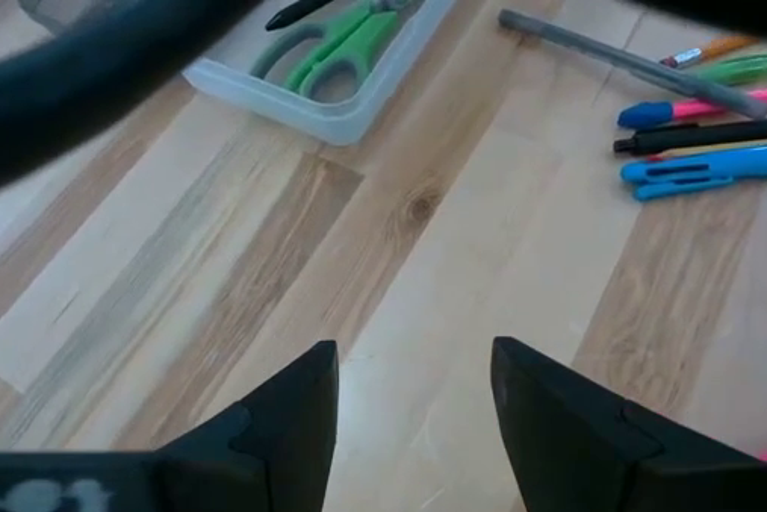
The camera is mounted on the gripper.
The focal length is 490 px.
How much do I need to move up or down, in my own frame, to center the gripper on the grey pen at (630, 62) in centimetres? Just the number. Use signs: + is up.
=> 7.5
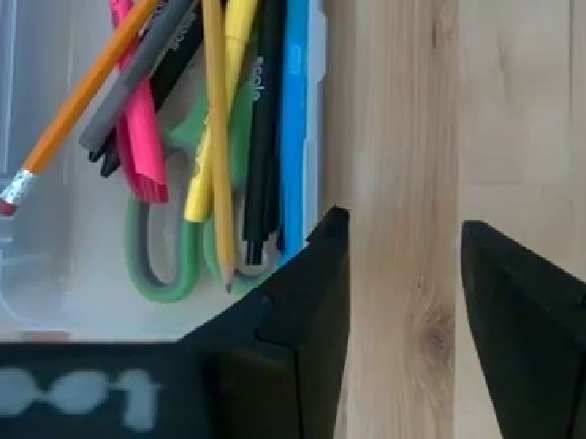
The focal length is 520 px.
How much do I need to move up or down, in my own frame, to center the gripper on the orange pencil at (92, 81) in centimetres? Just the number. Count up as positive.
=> 1.5
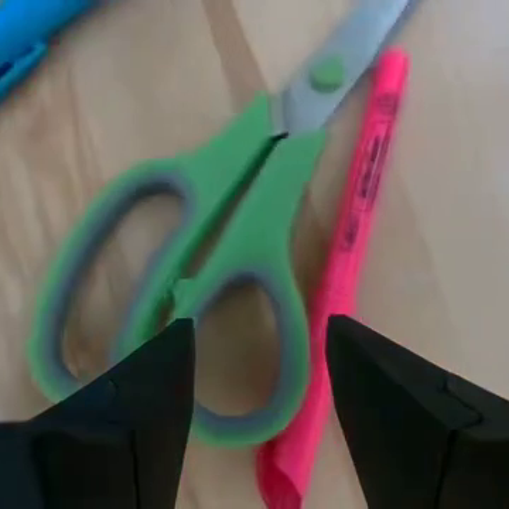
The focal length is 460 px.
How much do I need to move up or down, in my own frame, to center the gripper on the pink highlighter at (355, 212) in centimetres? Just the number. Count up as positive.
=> 2.4
